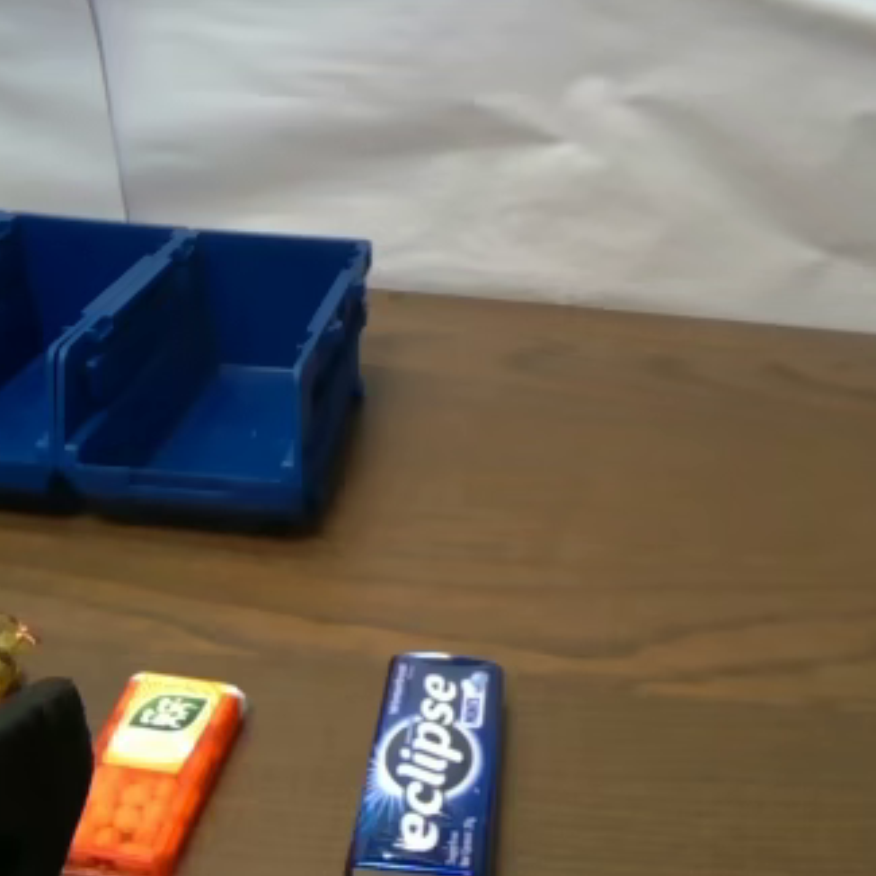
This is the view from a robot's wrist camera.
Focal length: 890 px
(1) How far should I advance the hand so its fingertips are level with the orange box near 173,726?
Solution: about 0.120 m
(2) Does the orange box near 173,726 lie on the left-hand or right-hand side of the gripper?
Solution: left
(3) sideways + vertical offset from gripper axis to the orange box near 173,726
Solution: 0.108 m left and 0.141 m down
